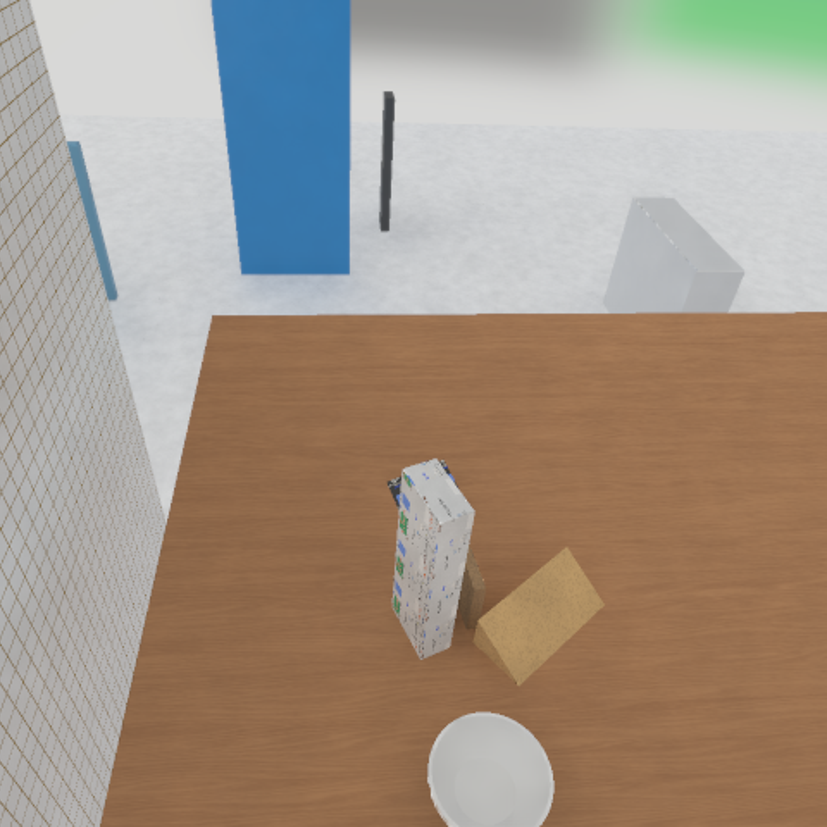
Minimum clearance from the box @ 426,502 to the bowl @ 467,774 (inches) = 3.2 in
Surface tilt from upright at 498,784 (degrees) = 90°
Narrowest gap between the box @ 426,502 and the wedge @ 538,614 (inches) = 1.0 in
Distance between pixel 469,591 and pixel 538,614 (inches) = 3.3 in
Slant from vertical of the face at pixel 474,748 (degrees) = 55°
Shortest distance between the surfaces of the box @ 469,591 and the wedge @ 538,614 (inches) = 0.3 in
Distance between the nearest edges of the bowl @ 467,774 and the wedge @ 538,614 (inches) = 2.5 in
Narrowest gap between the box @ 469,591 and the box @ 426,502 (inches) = 1.0 in
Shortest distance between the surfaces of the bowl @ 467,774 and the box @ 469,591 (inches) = 4.2 in
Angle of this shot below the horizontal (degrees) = 40°
